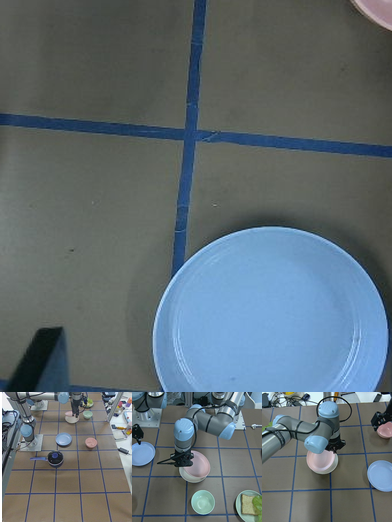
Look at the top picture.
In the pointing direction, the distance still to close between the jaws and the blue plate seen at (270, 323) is 301mm.
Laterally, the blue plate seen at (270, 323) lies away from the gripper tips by 62mm to the right.
